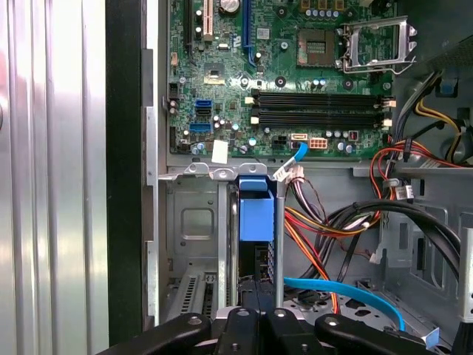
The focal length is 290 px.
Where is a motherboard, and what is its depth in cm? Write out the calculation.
Pixel: (260, 84)
Edge pixels: (168, 77), (392, 79)
Size in the image = √((392 - 168)² + (79 - 77)²) = 224 px
Real size ≈ 24.3 cm
Depth = focal length · real size / size in the image = 290 · 24.3 / 224 = 31.5 cm
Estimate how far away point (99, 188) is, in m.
0.33
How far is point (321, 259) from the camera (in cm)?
27.2
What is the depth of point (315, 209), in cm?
30.3
